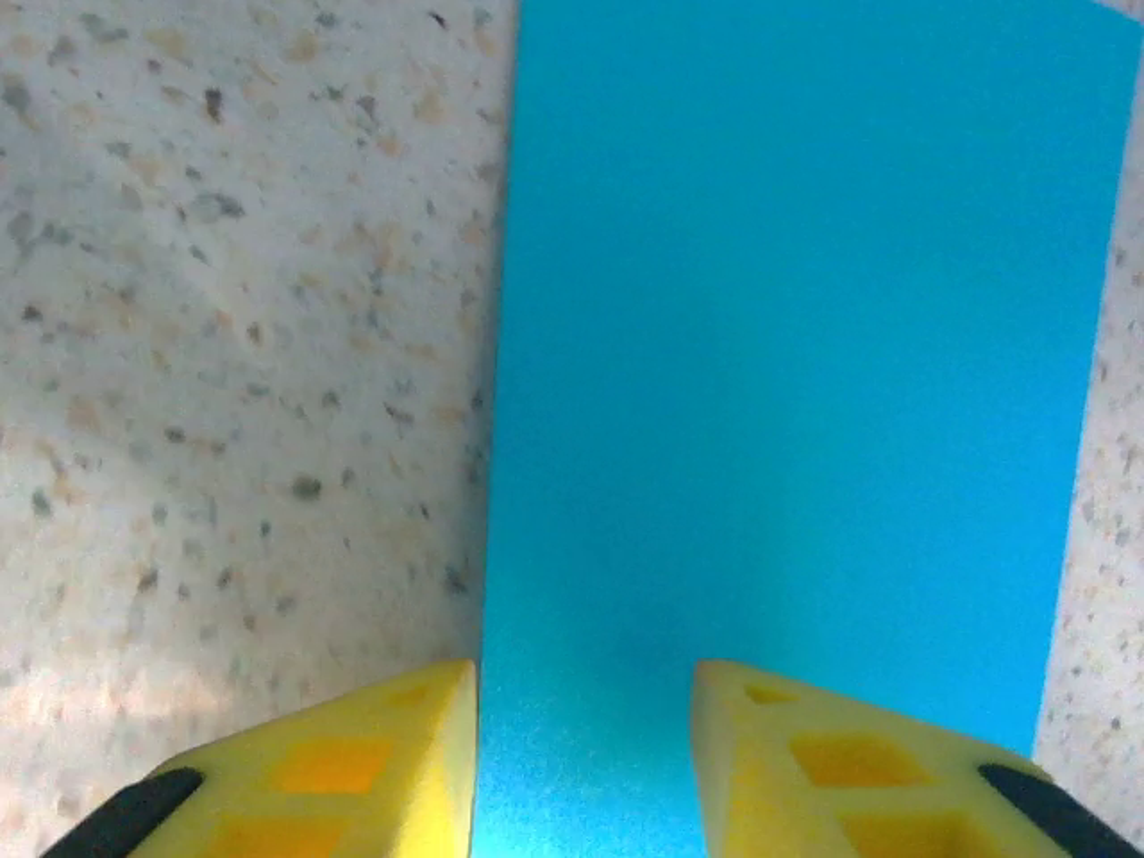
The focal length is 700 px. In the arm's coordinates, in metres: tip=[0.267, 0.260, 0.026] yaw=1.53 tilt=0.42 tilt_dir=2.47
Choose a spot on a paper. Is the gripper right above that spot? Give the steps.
Paper: pixel (787, 358)
Where the gripper would land: (561, 654)
Error right in the image ≈ 0.036 m
Error up in the image ≈ 0.045 m
Image right, in the arm's axes = (cos(yaw), sin(yaw)) = (cos(1.53), sin(1.53)) = (0.041, 0.999)
Image up, in the arm's axes = (-sin(yaw), cos(yaw)) = (-0.999, 0.041)
Move = error right × image right + error up × image up = 0.036 × (0.041, 0.999) + 0.045 × (-0.999, 0.041) = (-0.043, 0.038) m
Goal = tip + move = (0.267, 0.260) + (-0.043, 0.038) = (0.224, 0.298) m
Length of the move = √((-0.043)² + 0.038²) = 0.057 m
Lined up (within 0.02 m)? 0.057 ≥ 0.02, so no
